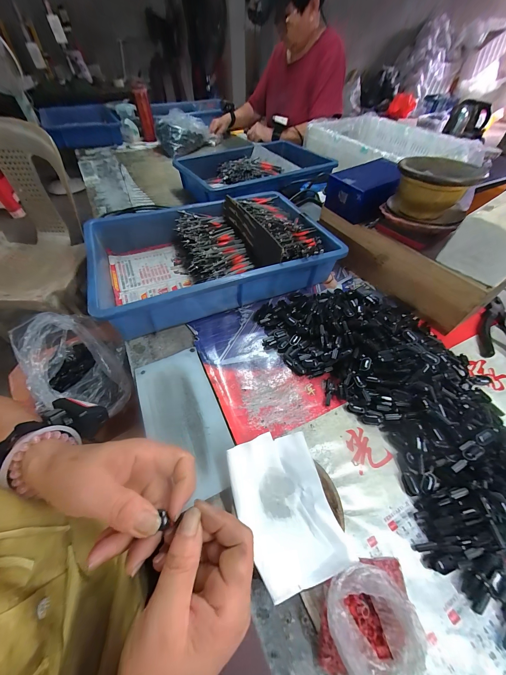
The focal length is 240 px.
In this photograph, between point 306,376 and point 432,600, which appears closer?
point 432,600

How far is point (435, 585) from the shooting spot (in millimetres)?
228

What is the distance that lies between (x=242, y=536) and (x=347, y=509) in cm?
14.8

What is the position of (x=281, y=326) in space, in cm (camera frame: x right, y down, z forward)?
(4.8, -1.8, 41.0)

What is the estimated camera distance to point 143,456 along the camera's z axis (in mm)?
196

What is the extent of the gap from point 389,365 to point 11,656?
0.429 meters

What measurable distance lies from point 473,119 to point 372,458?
2.217 metres

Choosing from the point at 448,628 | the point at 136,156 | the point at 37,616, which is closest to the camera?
the point at 37,616

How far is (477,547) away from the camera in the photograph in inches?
9.19

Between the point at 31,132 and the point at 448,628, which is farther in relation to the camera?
the point at 31,132

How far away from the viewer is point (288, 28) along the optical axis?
0.871 metres

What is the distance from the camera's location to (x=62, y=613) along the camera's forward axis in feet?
0.690

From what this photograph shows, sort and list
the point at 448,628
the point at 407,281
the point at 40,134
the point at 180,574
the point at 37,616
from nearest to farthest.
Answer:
1. the point at 180,574
2. the point at 37,616
3. the point at 448,628
4. the point at 407,281
5. the point at 40,134

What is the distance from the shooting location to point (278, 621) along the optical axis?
8.33 inches

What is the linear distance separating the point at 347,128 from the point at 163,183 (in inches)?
31.78

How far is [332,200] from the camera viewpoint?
47.4cm

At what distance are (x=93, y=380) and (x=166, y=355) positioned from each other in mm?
243

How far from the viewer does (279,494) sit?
264 mm

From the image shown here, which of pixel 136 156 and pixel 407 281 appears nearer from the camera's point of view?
pixel 407 281

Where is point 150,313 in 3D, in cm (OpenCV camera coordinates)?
(-14.9, -3.5, 35.5)

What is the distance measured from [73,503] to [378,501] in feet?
0.943

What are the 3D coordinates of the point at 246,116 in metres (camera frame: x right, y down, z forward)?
(-0.033, -1.050, 1.160)

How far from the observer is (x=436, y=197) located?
1.204 feet
